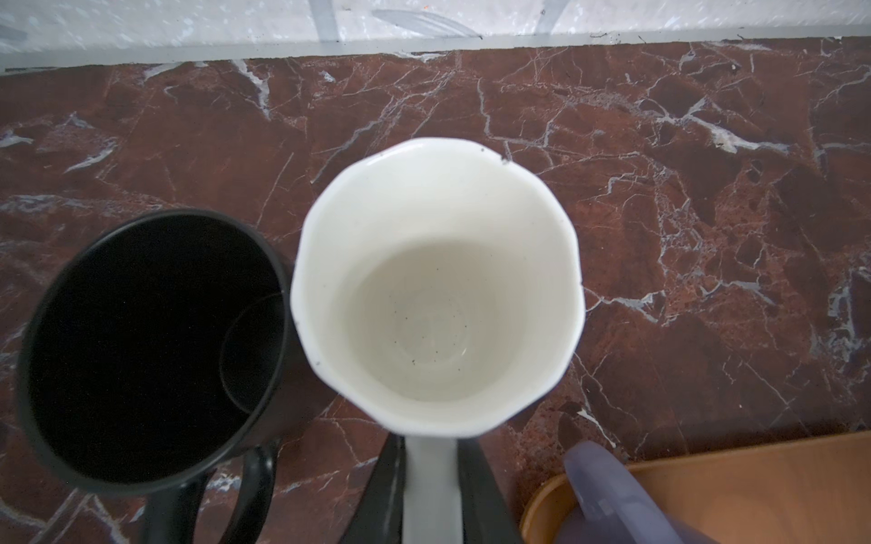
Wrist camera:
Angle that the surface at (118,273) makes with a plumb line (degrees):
9°
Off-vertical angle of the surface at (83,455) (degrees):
4°
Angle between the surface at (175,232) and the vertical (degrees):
11°
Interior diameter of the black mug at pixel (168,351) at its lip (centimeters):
7.6 centimetres
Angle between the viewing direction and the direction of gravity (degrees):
18°
